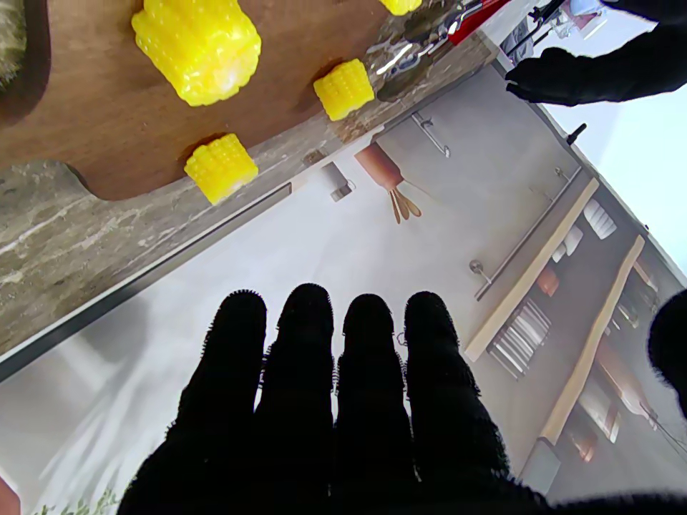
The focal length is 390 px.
**Which object has the greater depth, the spot at pixel [600, 164] or the spot at pixel [410, 268]?**
The spot at pixel [600, 164]

**At what distance from the camera does the spot at pixel [18, 64] appear in cm?**
Approx. 16.8 cm

**how far between the spot at pixel [410, 268] and the spot at pixel [91, 131]
I need it in cm.**
Approx. 61.1 cm

**The spot at pixel [292, 285] closer than 100 cm to the lens? Yes or no?**
Yes

**Seen from the camera, which is farther off, the spot at pixel [91, 131] or the spot at pixel [422, 219]?**
The spot at pixel [422, 219]

**In this photo, does the spot at pixel [346, 33] lie less than 50 cm from the point the shot was taken from? Yes or no?**
Yes

